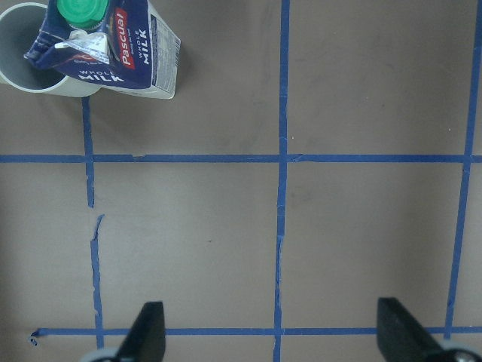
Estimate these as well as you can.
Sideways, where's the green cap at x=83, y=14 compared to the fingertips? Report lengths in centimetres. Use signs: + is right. -11.7
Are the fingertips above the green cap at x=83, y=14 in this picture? no
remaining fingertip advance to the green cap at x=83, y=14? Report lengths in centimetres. 8.4
